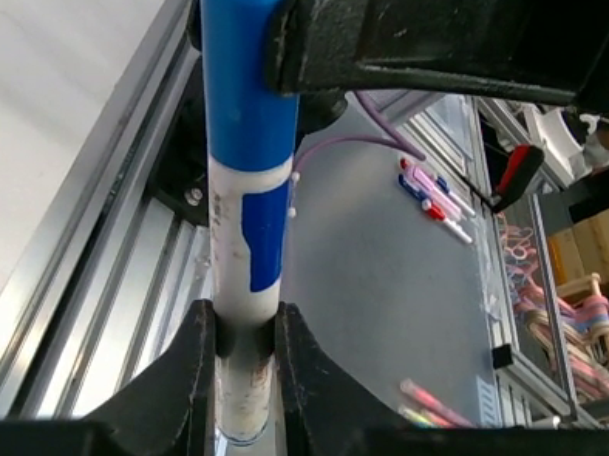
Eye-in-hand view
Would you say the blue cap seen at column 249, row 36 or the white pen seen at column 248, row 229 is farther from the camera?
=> The white pen
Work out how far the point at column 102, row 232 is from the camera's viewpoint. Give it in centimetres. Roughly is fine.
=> 41 cm
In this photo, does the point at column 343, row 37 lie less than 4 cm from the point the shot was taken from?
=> No
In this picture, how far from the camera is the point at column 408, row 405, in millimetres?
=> 572 mm
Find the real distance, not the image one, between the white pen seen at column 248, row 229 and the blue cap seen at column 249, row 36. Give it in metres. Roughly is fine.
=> 0.04 m
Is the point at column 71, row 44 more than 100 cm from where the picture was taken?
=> No
